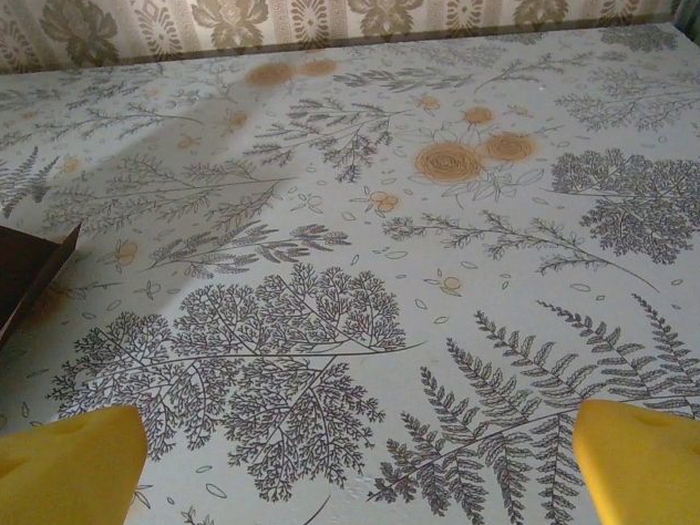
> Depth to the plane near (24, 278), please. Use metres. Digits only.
0.213
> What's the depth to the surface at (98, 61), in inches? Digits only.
16.5
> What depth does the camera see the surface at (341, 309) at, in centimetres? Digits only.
20.3
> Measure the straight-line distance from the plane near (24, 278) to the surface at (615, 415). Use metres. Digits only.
0.250
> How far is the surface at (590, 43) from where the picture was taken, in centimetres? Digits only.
35.0
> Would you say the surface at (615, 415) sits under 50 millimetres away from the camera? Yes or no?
No.
